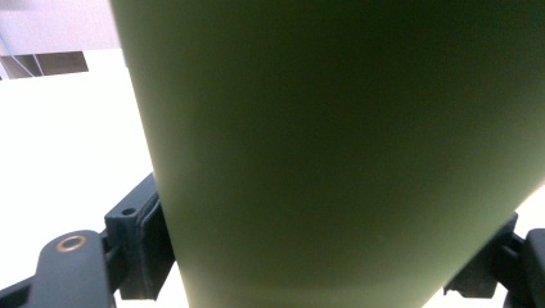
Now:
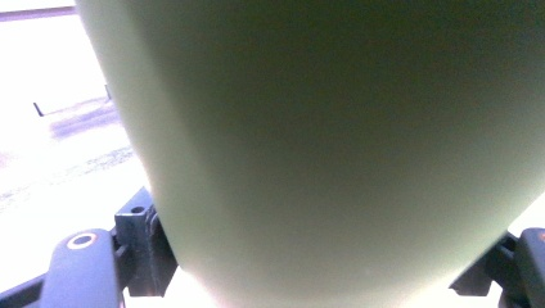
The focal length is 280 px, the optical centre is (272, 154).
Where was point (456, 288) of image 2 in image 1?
on the gripper
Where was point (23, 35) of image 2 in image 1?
out of view
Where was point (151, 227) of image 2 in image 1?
on the gripper
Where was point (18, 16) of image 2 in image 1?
out of view
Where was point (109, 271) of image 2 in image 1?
on the gripper
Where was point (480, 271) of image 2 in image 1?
on the gripper
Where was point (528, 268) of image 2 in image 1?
on the gripper
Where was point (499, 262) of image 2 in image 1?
on the gripper
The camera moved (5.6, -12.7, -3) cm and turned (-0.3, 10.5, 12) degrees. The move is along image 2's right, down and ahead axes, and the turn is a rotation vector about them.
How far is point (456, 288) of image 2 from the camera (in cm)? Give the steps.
Same point in image 1: it moves with the camera, so can't triangulate
Depth ≈ 7.8 cm
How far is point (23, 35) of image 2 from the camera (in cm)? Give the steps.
Same point in image 1: out of view, so can't triangulate
Depth ≈ 114.0 cm
